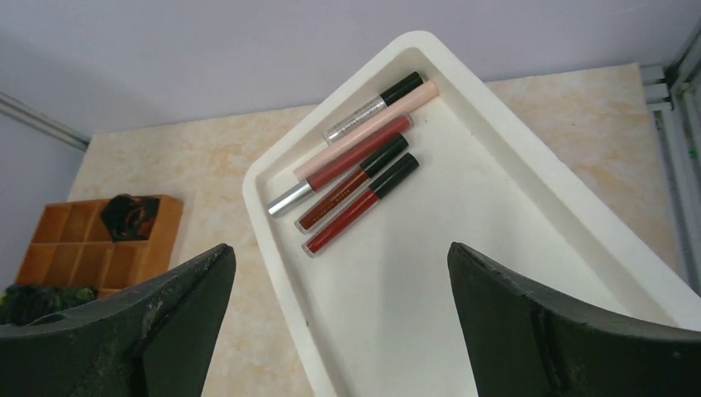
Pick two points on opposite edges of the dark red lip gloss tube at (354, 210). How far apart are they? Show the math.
Actual size ≈ 10.4 cm
Endpoints: (307, 253), (414, 157)
Size in the image = √((414 - 307)² + (253 - 157)²) = 144 px
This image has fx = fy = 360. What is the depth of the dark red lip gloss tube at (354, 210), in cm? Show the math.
Distance from the camera = focal length × actual size / size in the image = 360 × 10.4 / 144 = 26.0 cm
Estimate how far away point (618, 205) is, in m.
0.422
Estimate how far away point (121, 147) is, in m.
0.816
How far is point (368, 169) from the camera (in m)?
0.265
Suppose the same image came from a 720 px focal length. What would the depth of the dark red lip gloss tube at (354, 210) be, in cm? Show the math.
Distance from the camera = focal length × actual size / size in the image = 720 × 10.4 / 144 = 52.0 cm
